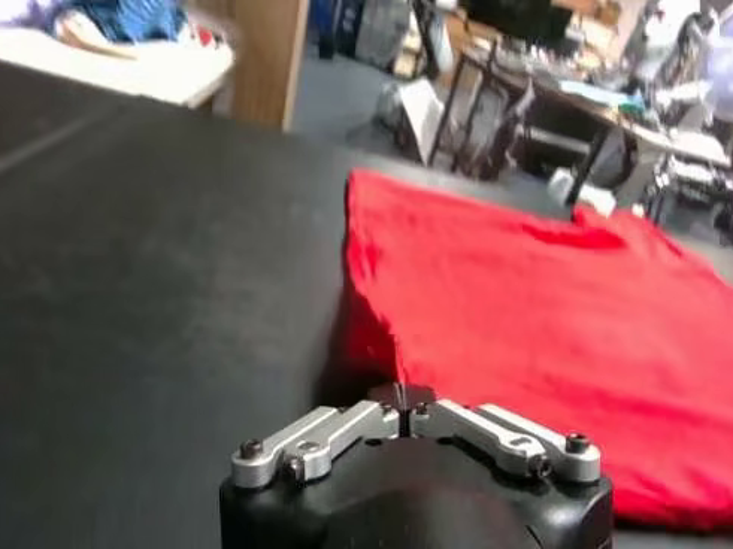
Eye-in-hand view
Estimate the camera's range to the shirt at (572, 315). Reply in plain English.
Somewhere near 42.4 cm.
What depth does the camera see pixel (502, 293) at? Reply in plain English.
Looks like 43.0 cm.
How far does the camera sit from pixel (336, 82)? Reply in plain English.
It's 459.3 cm away.
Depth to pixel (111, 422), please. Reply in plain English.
About 24.0 cm.
